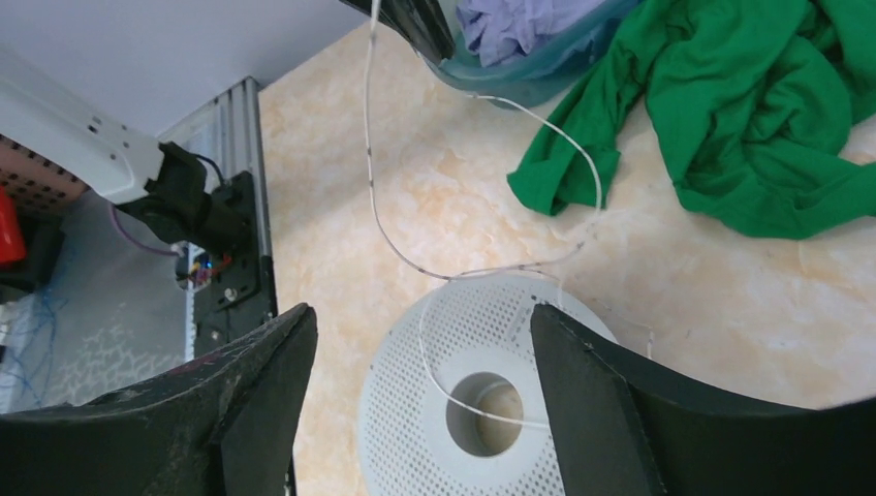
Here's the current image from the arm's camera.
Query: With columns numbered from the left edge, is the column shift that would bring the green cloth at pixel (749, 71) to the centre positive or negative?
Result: negative
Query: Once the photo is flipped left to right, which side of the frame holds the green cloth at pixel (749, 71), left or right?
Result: left
